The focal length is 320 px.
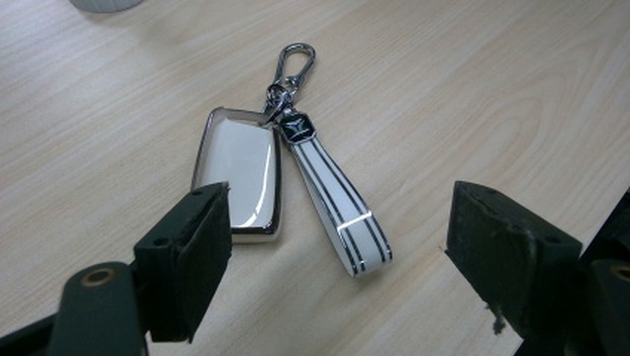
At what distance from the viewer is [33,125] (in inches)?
6.90

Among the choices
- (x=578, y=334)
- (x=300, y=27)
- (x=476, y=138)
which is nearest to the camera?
(x=578, y=334)

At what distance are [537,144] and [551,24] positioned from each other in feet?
0.360

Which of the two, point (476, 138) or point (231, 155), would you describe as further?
point (476, 138)

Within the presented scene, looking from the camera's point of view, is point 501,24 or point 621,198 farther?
point 501,24

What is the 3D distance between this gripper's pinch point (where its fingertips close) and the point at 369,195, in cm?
5.1

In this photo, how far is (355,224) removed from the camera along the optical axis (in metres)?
0.133

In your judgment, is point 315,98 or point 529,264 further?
point 315,98

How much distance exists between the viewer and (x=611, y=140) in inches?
7.13

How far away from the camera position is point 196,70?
196mm

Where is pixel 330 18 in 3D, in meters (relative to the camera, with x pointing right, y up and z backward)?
(0.011, 0.110, -0.221)

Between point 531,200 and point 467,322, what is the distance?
7.2 centimetres

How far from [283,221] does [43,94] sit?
161 millimetres

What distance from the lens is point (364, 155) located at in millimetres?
172

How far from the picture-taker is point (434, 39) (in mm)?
214

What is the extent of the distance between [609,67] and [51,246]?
0.333 meters

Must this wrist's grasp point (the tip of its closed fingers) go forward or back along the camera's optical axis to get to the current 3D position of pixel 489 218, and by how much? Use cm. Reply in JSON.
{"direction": "back", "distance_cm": 3.6}

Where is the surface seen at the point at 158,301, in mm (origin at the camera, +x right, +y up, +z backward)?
(-33, -26, -67)

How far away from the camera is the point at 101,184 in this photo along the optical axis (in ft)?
0.525

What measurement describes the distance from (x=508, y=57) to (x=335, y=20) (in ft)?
0.384

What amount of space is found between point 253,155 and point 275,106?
35mm

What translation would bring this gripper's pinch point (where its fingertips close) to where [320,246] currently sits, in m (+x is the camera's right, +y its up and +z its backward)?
(-0.007, -0.024, -0.036)

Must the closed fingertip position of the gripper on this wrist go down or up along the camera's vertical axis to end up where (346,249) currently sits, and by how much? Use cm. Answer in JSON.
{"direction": "down", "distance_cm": 2.1}

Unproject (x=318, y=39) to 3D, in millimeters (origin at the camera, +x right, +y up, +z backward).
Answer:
(2, 91, -211)

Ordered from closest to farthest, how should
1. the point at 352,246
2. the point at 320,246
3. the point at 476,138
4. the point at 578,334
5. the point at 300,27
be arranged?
the point at 578,334 → the point at 352,246 → the point at 320,246 → the point at 476,138 → the point at 300,27

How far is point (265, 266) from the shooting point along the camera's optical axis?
0.144m

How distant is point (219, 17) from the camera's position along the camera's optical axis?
21.8 cm
